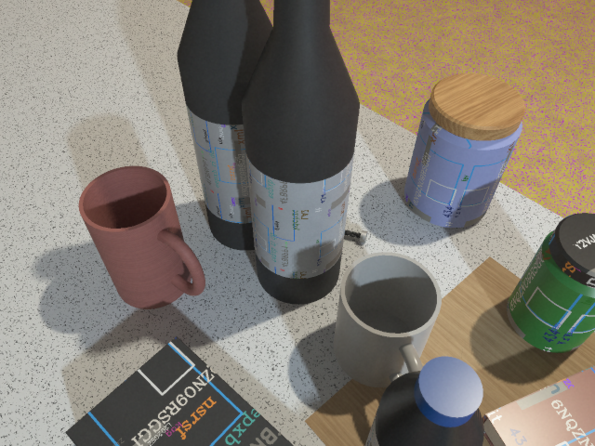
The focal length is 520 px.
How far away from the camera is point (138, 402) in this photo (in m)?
0.353

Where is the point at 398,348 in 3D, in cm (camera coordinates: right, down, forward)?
(6.9, 8.6, 35.1)

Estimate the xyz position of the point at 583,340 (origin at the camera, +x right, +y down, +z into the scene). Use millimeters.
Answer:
(224, 92, 405)

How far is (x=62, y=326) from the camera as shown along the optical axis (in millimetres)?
434

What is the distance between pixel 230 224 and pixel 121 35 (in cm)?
42.5

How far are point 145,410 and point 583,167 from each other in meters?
1.551

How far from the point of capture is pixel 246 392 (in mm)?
398

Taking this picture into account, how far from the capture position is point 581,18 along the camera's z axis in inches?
82.95

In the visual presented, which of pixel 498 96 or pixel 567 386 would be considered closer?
pixel 567 386

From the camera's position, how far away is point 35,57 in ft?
2.278

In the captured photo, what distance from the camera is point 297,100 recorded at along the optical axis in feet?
0.973

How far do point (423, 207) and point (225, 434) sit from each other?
0.907 feet

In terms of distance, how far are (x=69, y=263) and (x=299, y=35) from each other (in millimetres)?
321

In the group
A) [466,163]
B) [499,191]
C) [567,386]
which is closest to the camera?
[567,386]

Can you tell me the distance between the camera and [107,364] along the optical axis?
1.352ft

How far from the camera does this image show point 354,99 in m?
0.320

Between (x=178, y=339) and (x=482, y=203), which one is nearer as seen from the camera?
(x=178, y=339)
